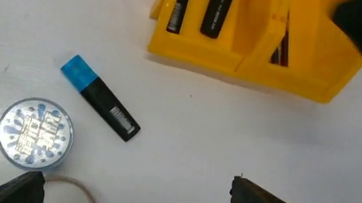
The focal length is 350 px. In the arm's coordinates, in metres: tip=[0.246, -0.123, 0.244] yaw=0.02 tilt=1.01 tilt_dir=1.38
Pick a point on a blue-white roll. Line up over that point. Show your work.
Blue-white roll: pixel (35, 134)
Spot straight below the gripper: (76, 178)
Error right in the picture ≈ -0.042 m
Error up in the picture ≈ 0.038 m
Picture right, in the arm's axes = (cos(yaw), sin(yaw)) = (cos(0.02), sin(0.02)) = (1.000, 0.020)
Picture up, in the arm's axes = (-sin(yaw), cos(yaw)) = (-0.020, 1.000)
Move = error right · picture right + error up · picture up = -0.042 · (1.000, 0.020) + 0.038 · (-0.020, 1.000) = (-0.043, 0.037) m
New position = tip + move = (0.246, -0.123) + (-0.043, 0.037) = (0.203, -0.086) m
Distance to move = √((-0.043)² + 0.037²) = 0.057 m
Lined up before moving (within 0.02 m)? 0.057 ≥ 0.02, so no
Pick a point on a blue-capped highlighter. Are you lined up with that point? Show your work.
Blue-capped highlighter: pixel (100, 97)
Spot straight below the gripper: (76, 178)
Error right in the picture ≈ 0.022 m
Error up in the picture ≈ 0.086 m
Picture right, in the arm's axes = (cos(yaw), sin(yaw)) = (cos(0.02), sin(0.02)) = (1.000, 0.020)
Picture up, in the arm's axes = (-sin(yaw), cos(yaw)) = (-0.020, 1.000)
Move = error right · picture right + error up · picture up = 0.022 · (1.000, 0.020) + 0.086 · (-0.020, 1.000) = (0.020, 0.086) m
New position = tip + move = (0.246, -0.123) + (0.020, 0.086) = (0.266, -0.037) m
Distance to move = √(0.020² + 0.086²) = 0.088 m
Lined up (within 0.02 m)? 0.088 ≥ 0.02, so no
